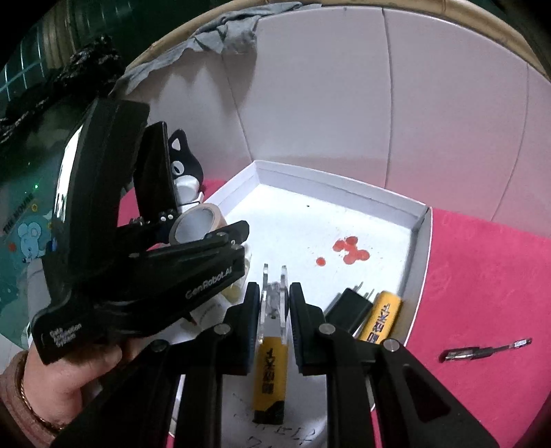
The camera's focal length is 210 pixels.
Depth comparison between the spot at x=126, y=159 and the spot at x=293, y=380: which is farther?
A) the spot at x=126, y=159
B) the spot at x=293, y=380
Answer:
B)
Roughly how much farther back than the roll at x=215, y=215 is the spot at x=314, y=152?
A) 1.9 inches
B) 3.6 inches
Answer:
B)
Which of the spot at x=259, y=352 and the spot at x=293, y=185 is at the greater distance from the camera?
A) the spot at x=293, y=185
B) the spot at x=259, y=352
Answer:
A)
How far from the roll at x=215, y=215 is the black plug at x=348, y=304?
A) 1.7 inches
B) 3.0 inches
C) 5.2 inches
D) 1.0 inches
Answer:
C)
camera to the black plug at x=348, y=304 distance pls
A) 6.3 inches
B) 3.1 inches
Answer:
A)
Find the distance between the spot at x=280, y=59 and the camera.
A) 7.1 inches
B) 0.9 inches
C) 1.8 inches
D) 3.6 inches
Answer:
A)
depth from camera for the spot at x=352, y=74
A) 1.6 inches
B) 6.6 inches
C) 3.2 inches
D) 0.8 inches
Answer:
B)
